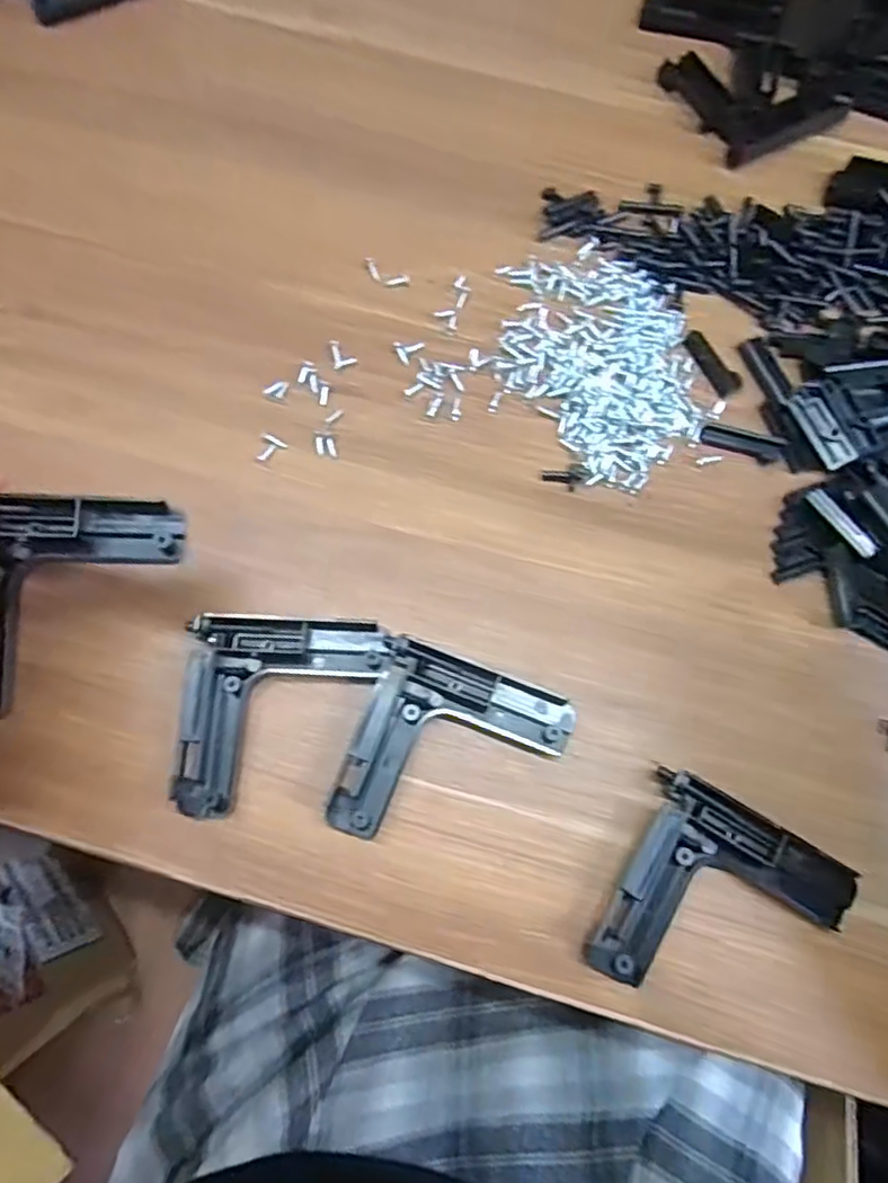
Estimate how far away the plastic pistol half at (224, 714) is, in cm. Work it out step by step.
Opposite edges: (183, 676), (380, 676)
Physical size ≈ 7.5 cm
Size in the image = 380 − 183 = 197 px
Focal length ≈ 690 px
Distance = focal length × physical size / size in the image = 690 × 7.5 / 197 = 26.3 cm
